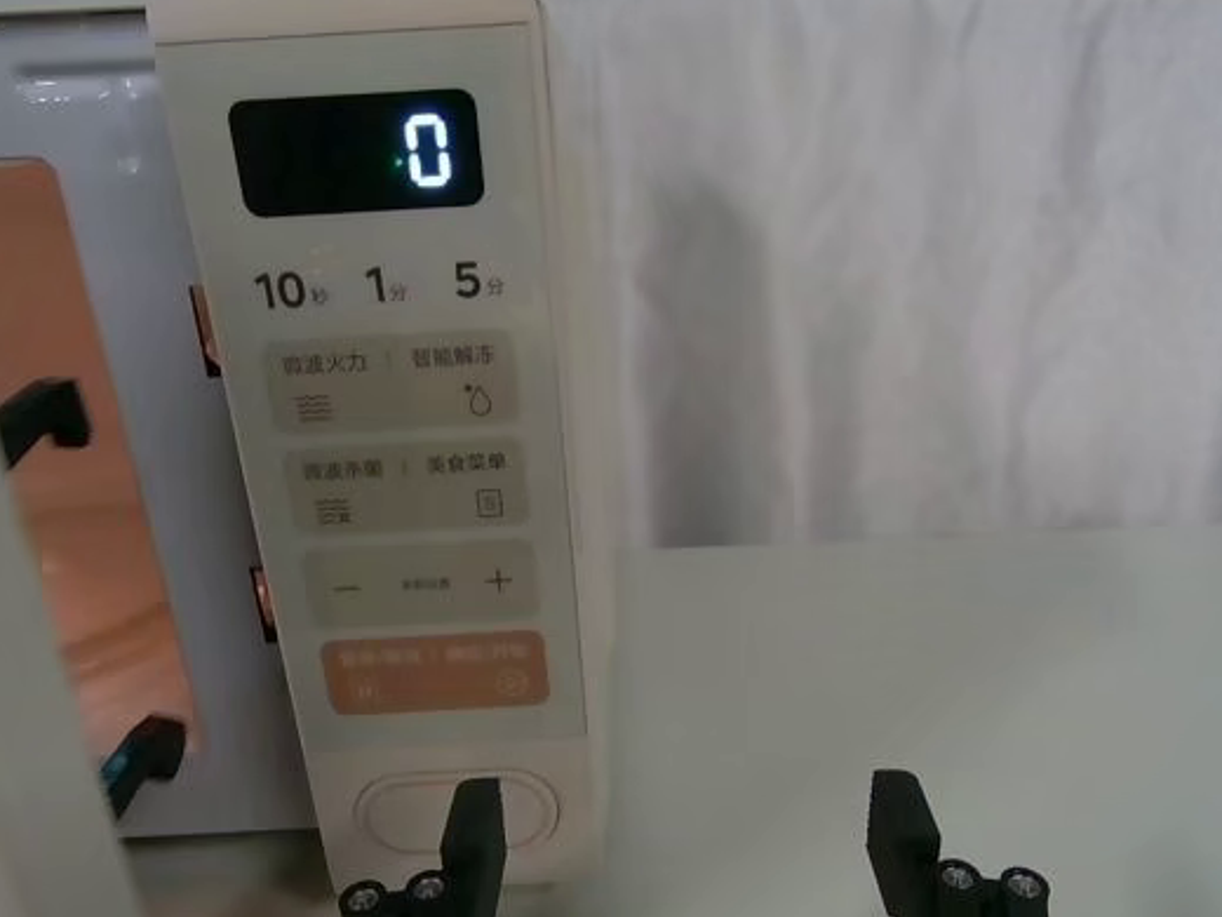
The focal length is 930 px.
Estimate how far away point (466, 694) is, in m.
0.249
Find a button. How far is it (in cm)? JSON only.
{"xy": [400, 807], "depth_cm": 26.2}
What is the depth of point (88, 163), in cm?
19.8
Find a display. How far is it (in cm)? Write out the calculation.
Pixel: (344, 154)
Edge pixels: (235, 159), (479, 146)
Span in pixels = sqrt((479 - 235)^2 + (159 - 146)^2) = 244 px
Physical span ≈ 5.3 cm
Distance = focal length * physical span / span in pixels = 930 * 5.3 / 244 = 20.2 cm
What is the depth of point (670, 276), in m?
0.548
